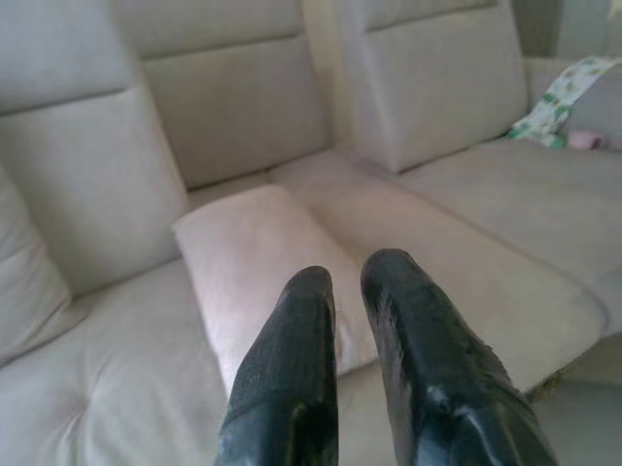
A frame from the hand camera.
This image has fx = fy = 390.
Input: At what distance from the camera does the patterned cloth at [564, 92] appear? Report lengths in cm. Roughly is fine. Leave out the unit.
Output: 120
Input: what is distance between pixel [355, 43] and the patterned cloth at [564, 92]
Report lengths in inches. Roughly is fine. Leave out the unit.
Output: 27
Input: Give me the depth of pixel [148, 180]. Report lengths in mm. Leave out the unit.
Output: 882
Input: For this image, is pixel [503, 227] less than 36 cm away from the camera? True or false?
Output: false
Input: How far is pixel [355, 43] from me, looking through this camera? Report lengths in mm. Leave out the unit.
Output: 1074
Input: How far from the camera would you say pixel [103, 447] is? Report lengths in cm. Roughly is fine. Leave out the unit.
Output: 55
